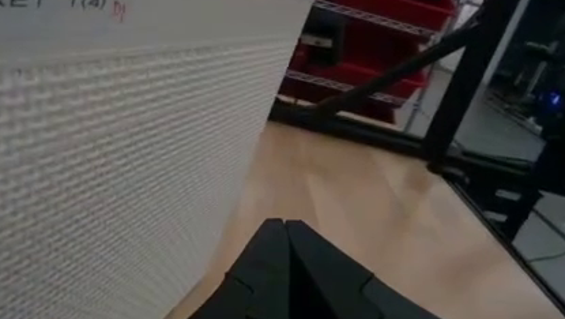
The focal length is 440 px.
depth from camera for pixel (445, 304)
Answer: about 40.6 cm
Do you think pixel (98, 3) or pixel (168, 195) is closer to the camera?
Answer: pixel (98, 3)
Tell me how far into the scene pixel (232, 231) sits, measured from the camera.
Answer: about 40.5 cm
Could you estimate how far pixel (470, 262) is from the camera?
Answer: about 49.4 cm
